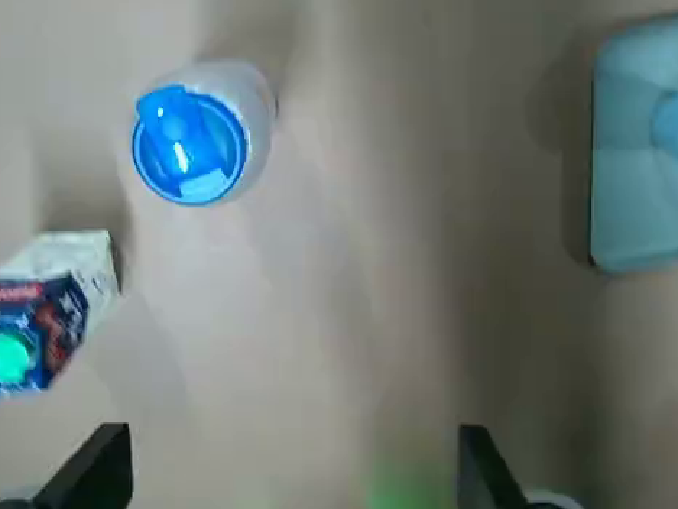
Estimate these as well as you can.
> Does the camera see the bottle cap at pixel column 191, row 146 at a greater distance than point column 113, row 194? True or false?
false
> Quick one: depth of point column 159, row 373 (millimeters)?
625 mm
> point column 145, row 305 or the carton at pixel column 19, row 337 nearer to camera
the carton at pixel column 19, row 337
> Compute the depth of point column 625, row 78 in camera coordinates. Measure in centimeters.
55.7 cm
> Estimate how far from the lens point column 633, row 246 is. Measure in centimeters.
61.6 cm
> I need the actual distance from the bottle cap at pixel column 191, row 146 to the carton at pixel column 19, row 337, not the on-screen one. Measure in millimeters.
209 mm
